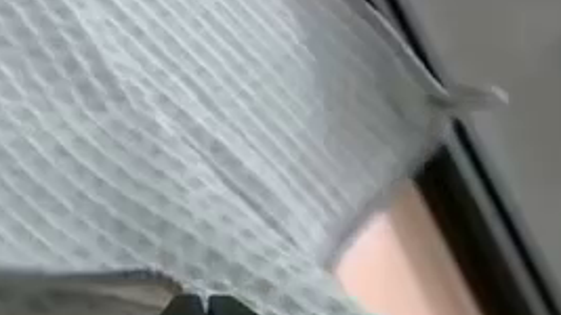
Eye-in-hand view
the towel @ (51,74) observed depth = 7.4 inches
pixel (478,158) z-depth = 10.3 inches
the towel @ (51,74) to pixel (234,82) straight line = 2.5 inches
pixel (307,244) range from camera = 8.6 inches
nearer item, pixel (118,156) vs pixel (488,215) = pixel (118,156)
camera range to pixel (240,13) = 9.7 inches
range to pixel (265,120) = 9.1 inches
